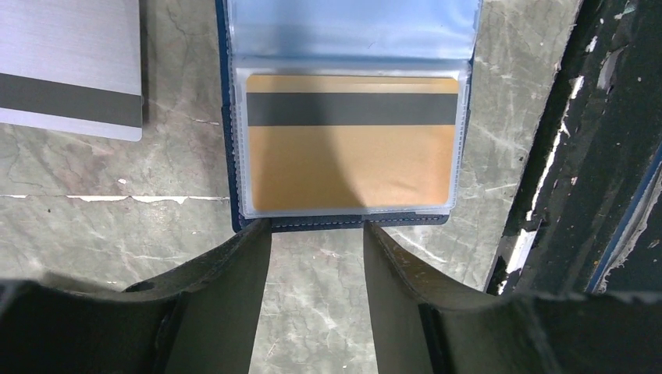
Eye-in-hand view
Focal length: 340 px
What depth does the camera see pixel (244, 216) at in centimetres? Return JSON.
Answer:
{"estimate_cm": 14.3}
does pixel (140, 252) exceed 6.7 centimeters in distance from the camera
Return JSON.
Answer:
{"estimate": true}
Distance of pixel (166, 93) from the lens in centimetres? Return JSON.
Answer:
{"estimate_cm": 13.6}
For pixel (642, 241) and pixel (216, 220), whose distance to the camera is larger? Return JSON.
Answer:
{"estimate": "pixel (642, 241)"}
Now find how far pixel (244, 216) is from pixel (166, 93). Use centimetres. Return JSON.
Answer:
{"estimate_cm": 6.0}
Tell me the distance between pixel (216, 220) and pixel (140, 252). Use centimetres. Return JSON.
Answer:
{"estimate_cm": 4.2}
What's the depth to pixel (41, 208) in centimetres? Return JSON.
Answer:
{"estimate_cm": 15.0}
